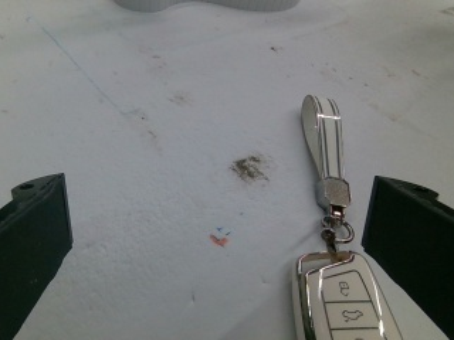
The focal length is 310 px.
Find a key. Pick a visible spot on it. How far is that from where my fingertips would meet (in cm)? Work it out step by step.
Where the fingertips would meet: at (212, 190), depth ≈ 11.4 cm
Key: at (341, 308), depth ≈ 12.8 cm
Ahead = object depth − fingertip depth = 12.8 − 11.4 = 1.4 cm
Right of the fingertips ≈ 5.5 cm
Down from the fingertips ≈ 5.0 cm
Total distance = √(ahead² + right² + down²) = √(1.4² + 5.5² + 5.0²) = 7.6 cm
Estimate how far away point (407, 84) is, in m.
0.286
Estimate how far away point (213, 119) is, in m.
0.214
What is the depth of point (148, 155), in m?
0.185
